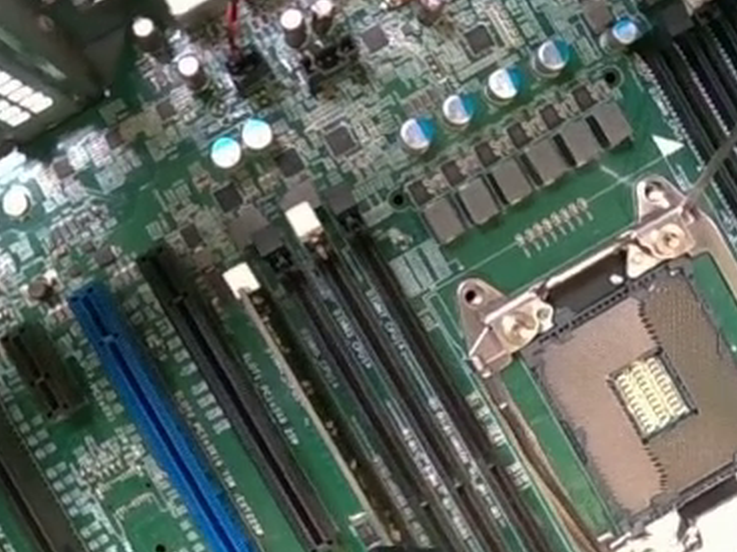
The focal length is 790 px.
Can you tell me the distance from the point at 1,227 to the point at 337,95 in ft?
0.319

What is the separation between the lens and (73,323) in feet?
0.686

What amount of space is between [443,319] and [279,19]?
3.62 inches

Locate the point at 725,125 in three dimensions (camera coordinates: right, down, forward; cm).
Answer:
(9.6, -4.1, 21.4)

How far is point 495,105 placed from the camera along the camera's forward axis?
0.213 metres

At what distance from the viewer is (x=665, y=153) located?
0.705 ft

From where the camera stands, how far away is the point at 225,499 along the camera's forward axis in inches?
8.23

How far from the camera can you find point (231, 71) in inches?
7.76

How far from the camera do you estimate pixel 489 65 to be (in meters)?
0.213

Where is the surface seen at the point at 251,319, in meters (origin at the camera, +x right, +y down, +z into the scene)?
(-0.031, 0.011, 0.210)

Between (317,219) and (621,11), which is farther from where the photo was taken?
(621,11)

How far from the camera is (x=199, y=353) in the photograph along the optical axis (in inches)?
7.86

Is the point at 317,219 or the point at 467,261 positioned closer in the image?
the point at 317,219

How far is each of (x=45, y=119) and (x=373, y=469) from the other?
0.414ft

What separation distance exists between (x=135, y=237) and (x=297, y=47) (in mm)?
67

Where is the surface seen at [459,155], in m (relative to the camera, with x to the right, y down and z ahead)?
(0.024, -0.033, 0.213)

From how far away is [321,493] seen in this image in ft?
0.692

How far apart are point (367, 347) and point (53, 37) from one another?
10.9 centimetres

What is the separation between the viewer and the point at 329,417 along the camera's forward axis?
210 mm

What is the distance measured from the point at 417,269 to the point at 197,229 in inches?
2.36
